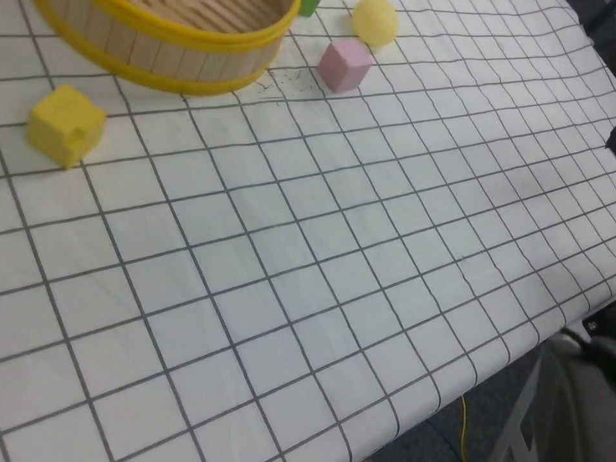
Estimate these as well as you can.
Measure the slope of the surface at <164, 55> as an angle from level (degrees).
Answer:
89
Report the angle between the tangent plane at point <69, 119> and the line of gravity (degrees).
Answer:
88
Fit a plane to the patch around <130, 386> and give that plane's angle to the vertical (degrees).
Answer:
90
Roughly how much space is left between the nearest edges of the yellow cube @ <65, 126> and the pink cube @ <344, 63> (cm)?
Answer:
24
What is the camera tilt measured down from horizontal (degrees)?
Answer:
51
